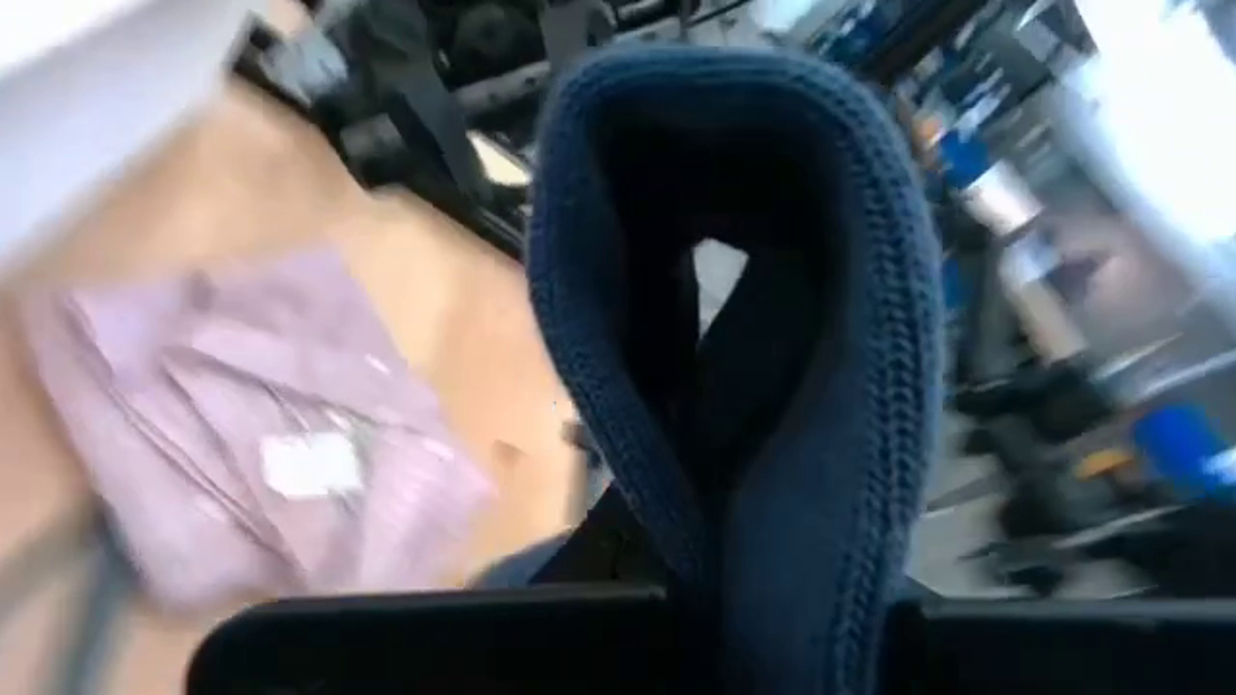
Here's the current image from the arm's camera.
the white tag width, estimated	41mm
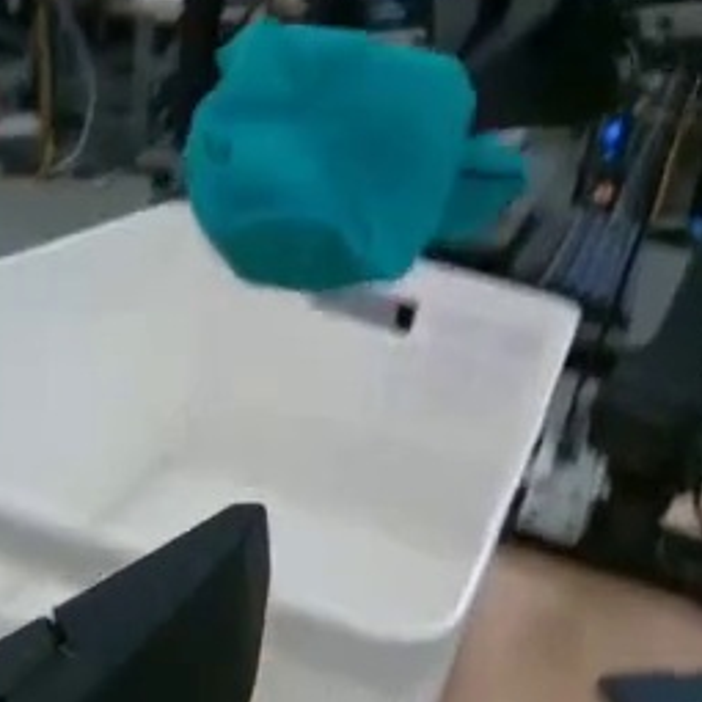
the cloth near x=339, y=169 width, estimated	66mm
